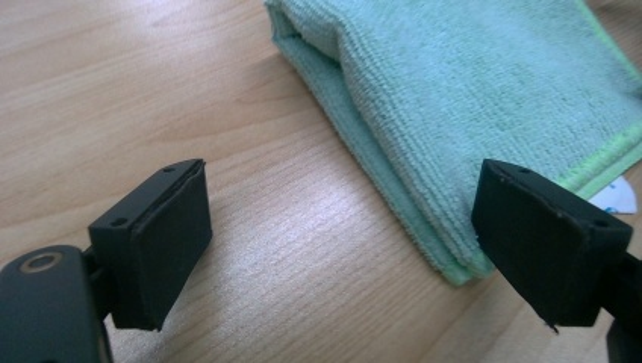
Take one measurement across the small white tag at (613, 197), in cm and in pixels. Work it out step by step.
Actual span ≈ 1.0 cm
Opposite edges: (606, 188), (624, 212)
Span in pixels = √((624 − 606)² + (212 − 188)²) = 30 px
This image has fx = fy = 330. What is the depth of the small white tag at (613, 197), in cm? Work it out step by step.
Depth = focal length × actual span ÷ span in pixels = 330 × 1.0 ÷ 30 = 11.0 cm
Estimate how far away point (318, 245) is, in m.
0.10
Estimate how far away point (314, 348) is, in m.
0.09
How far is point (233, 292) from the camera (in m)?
0.10
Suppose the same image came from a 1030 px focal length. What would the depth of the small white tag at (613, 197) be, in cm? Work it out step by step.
Depth = focal length × actual span ÷ span in pixels = 1030 × 1.0 ÷ 30 = 34.3 cm
